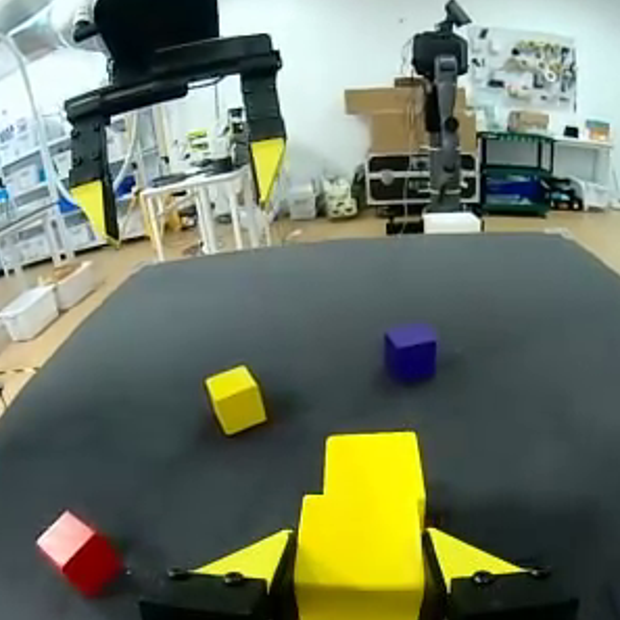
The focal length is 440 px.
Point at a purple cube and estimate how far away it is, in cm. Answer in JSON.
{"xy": [408, 351], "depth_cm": 31.4}
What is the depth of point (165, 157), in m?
3.528
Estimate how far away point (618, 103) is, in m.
3.506
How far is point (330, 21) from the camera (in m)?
3.101
